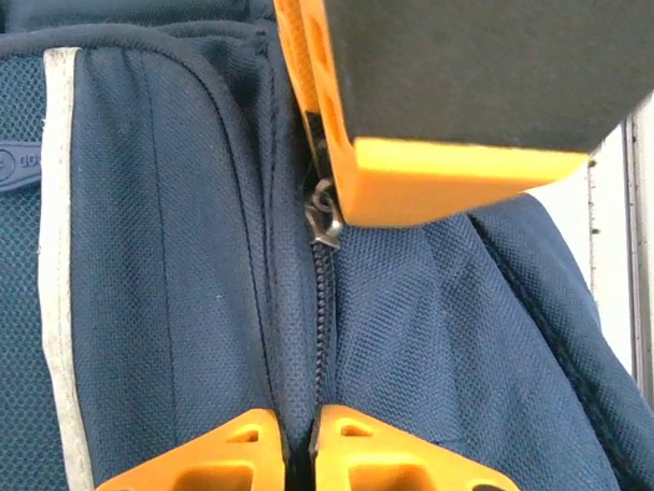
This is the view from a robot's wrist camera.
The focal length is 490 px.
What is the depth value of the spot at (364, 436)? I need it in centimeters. 7.8 centimeters
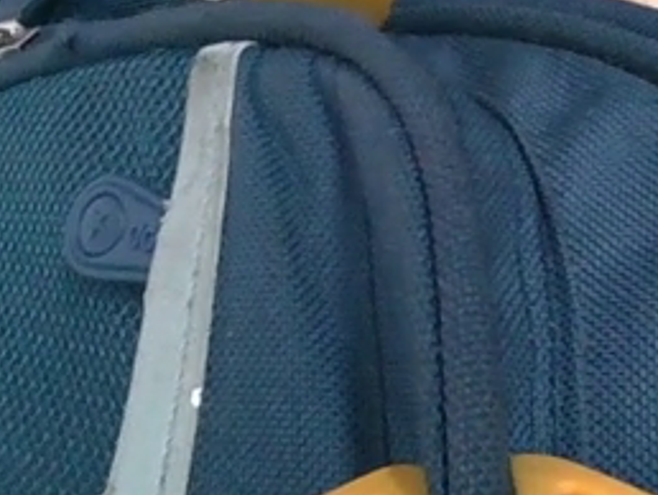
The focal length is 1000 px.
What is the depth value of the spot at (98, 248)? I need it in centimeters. 13.0 centimeters
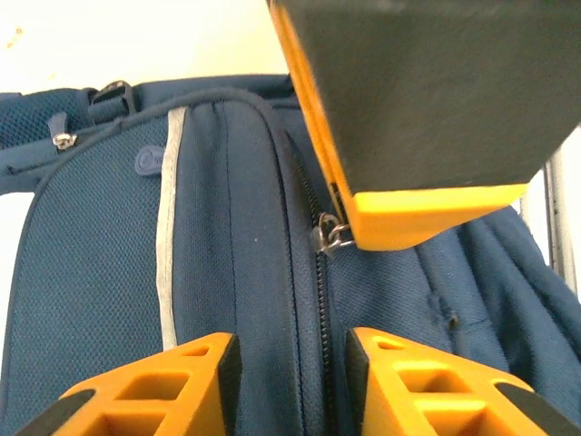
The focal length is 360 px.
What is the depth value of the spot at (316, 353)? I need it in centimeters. 10.1 centimeters
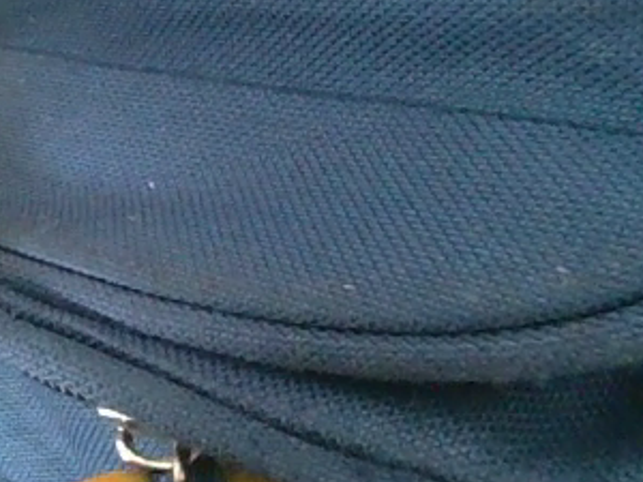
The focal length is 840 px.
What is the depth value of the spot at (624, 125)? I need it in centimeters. 9.7 centimeters
